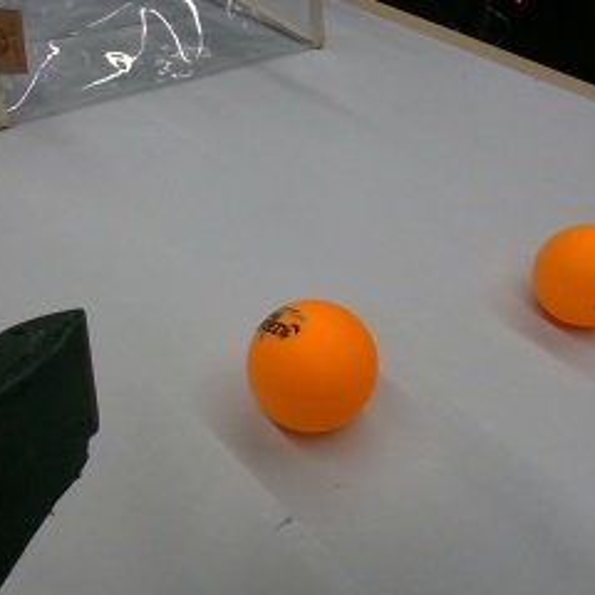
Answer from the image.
Would a left-to-right scan of this photo reach the orange ball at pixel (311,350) before the little brown tag at pixel (1,35)? no
A time-of-flight sensor at the camera times light round trips. Which gives the shorter round trip: the orange ball or the little brown tag at pixel (1,35)? the orange ball
Which has fewer pixel columns between it and the image's right edge: the little brown tag at pixel (1,35) or the orange ball? the orange ball
By the rule that equal-sized things look smaller with distance, which of two equal-sized objects at these positions would seem smallest, the little brown tag at pixel (1,35) or the orange ball? the little brown tag
